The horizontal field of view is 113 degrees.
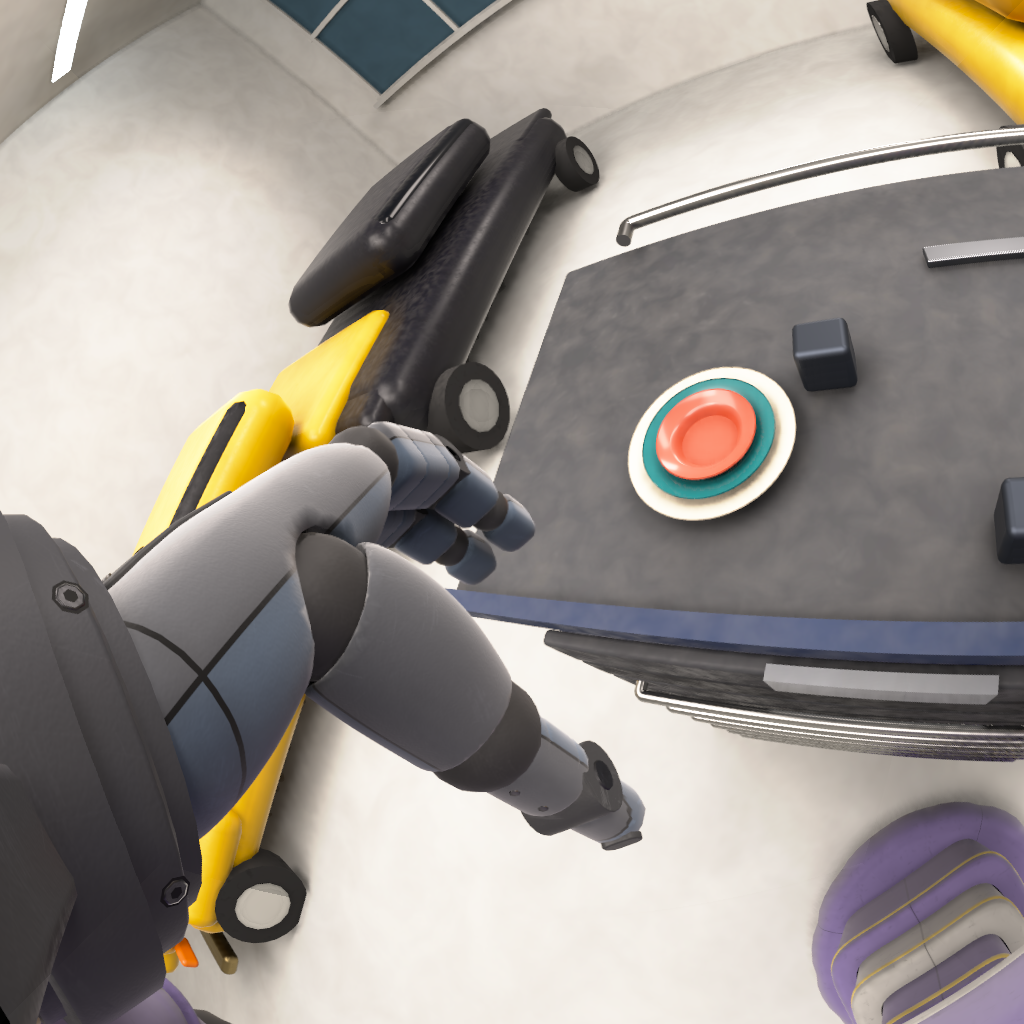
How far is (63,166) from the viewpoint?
2.571 metres

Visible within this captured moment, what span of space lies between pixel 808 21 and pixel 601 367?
16.002ft

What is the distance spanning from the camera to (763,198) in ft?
6.897

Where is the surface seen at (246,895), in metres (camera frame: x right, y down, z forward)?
(-1.191, 1.720, 1.665)

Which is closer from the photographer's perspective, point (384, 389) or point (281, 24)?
point (384, 389)

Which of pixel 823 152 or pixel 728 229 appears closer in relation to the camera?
pixel 728 229

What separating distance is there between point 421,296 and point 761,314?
218.0 cm

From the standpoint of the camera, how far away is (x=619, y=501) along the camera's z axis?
570 mm

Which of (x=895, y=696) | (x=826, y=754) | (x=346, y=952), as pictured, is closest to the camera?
(x=895, y=696)

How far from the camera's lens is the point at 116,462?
10.748ft

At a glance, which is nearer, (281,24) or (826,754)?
(826,754)

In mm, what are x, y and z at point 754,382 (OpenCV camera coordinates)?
(257, -137, 497)

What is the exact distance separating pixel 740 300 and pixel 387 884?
86.81 inches

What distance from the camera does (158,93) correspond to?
3.068 m

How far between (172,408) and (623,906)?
14.651 ft

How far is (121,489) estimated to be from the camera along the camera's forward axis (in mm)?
3308

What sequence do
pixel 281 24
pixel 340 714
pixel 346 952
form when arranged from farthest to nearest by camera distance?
1. pixel 281 24
2. pixel 346 952
3. pixel 340 714

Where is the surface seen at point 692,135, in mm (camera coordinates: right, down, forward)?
(1284, -2678, 2859)

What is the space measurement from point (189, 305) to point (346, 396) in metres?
2.708

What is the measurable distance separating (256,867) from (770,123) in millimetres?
4964

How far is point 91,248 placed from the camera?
115.81 inches

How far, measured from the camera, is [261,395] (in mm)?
2175

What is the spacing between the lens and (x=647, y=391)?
62.0cm
